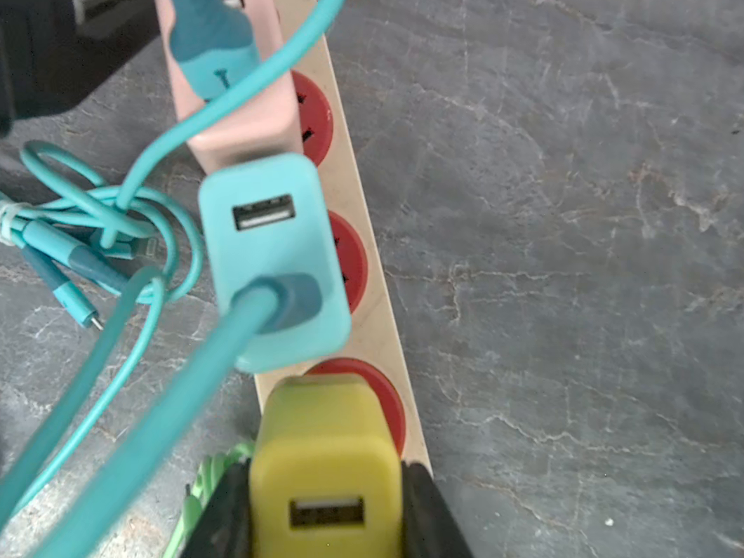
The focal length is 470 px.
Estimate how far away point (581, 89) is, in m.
0.198
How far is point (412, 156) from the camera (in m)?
0.190
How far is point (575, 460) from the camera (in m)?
0.181
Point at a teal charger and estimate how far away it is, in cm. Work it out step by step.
Location: (263, 205)
Edge pixels: (212, 276), (334, 249)
Apparent size = √((334 − 212)² + (276 − 249)²) = 125 px
True size ≈ 2.7 cm
Depth = focal length × true size / apparent size = 470 × 2.7 / 125 = 10.2 cm
